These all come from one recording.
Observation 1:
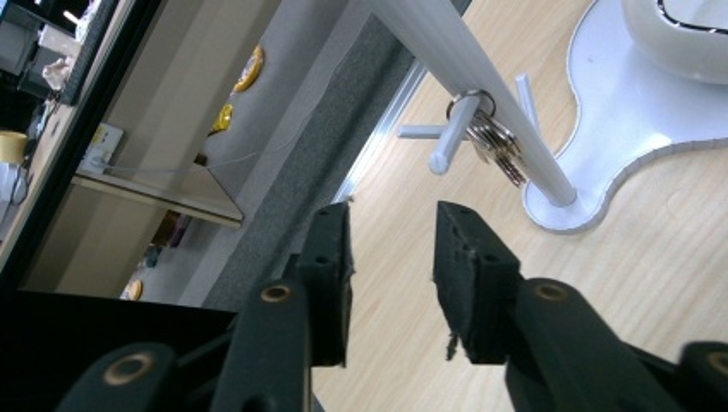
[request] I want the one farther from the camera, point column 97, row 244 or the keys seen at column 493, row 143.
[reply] Of point column 97, row 244 and the keys seen at column 493, row 143, the one sitting further away is point column 97, row 244.
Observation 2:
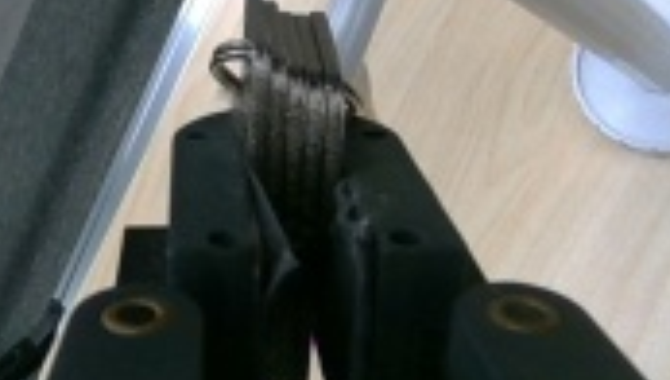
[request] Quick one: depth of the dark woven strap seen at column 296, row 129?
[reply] In camera coordinates, the dark woven strap seen at column 296, row 129 has a depth of 10 cm.
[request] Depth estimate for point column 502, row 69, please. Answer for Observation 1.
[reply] The camera sees point column 502, row 69 at a depth of 37 cm.
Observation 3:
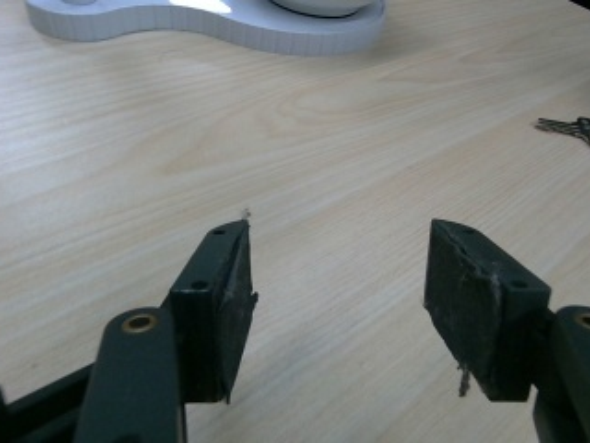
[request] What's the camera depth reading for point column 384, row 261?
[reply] Point column 384, row 261 is at a depth of 16 cm.
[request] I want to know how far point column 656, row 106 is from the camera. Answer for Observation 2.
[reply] The camera sees point column 656, row 106 at a depth of 29 cm.
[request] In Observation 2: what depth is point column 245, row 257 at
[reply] Relative to the camera, point column 245, row 257 sits at a depth of 8 cm.
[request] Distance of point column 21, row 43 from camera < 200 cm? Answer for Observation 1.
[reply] No.
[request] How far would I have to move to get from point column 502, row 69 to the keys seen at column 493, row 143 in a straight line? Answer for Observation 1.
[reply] The Euclidean distance from point column 502, row 69 to the keys seen at column 493, row 143 measures 24 cm.
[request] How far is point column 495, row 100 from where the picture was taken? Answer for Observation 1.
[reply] The distance between the lens and point column 495, row 100 is 16 cm.
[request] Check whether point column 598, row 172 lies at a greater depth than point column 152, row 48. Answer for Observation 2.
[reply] No.
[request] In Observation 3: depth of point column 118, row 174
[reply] The estimated depth of point column 118, row 174 from the camera is 17 cm.
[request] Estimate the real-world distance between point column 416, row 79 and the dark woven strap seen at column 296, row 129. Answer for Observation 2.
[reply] From point column 416, row 79 to the dark woven strap seen at column 296, row 129 it is 26 cm.
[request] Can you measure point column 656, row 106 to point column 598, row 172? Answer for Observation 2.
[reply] Taking depth into account, point column 656, row 106 and point column 598, row 172 are 3 cm apart.
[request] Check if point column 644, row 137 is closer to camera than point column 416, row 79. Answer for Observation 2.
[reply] Yes.
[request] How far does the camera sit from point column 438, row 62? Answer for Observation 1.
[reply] Along the camera's viewing axis, point column 438, row 62 is 14 cm out.
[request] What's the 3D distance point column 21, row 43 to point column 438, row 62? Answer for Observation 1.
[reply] The distance of point column 21, row 43 from point column 438, row 62 is about 413 cm.
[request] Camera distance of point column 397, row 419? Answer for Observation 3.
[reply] The distance between the lens and point column 397, row 419 is 12 cm.
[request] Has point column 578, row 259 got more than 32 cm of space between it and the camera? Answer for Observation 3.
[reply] No.
